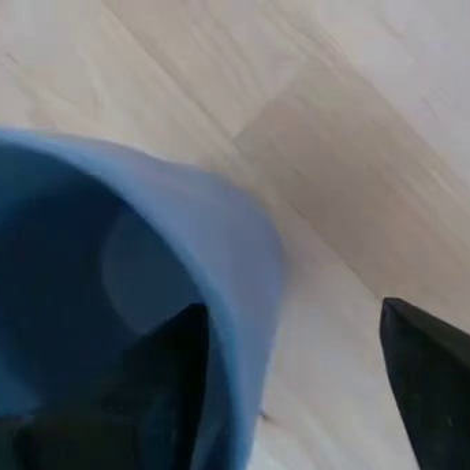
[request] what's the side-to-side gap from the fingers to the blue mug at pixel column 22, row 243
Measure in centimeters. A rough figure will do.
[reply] left by 9
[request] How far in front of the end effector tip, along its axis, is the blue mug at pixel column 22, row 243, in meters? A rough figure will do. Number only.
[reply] 0.05
